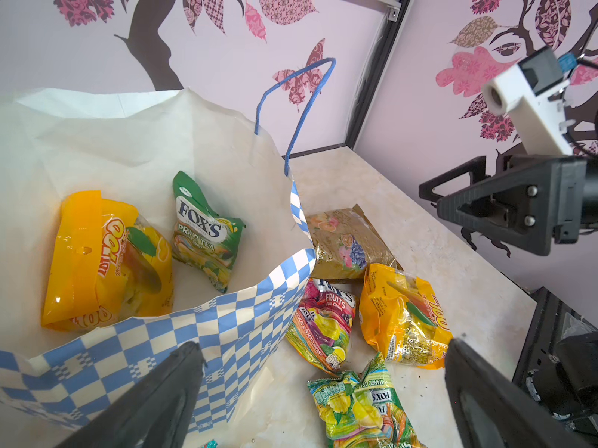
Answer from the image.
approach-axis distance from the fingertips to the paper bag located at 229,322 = 0.05 m.
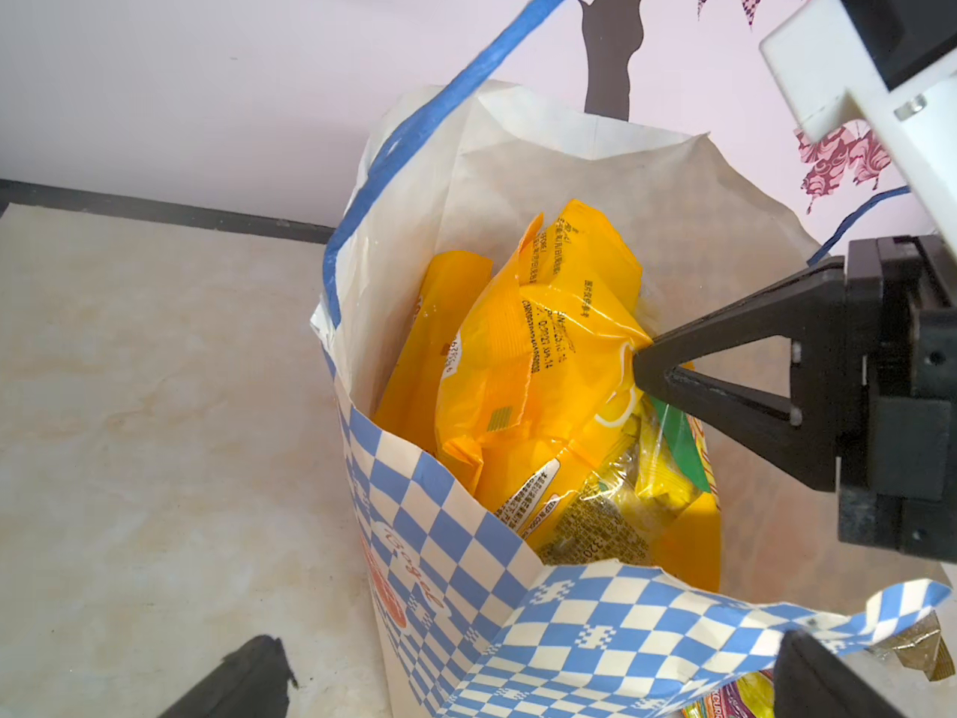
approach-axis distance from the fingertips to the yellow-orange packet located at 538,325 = 0.12 m.
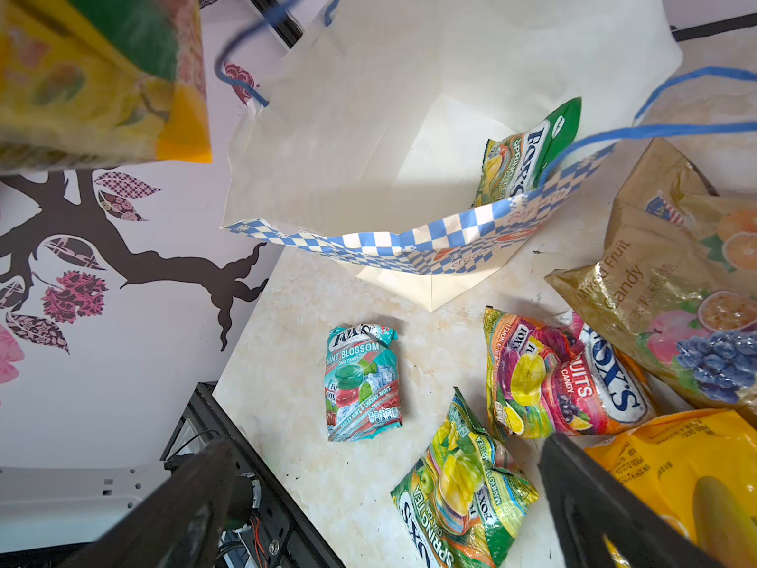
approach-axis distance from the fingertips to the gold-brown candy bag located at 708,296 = 0.13 m.
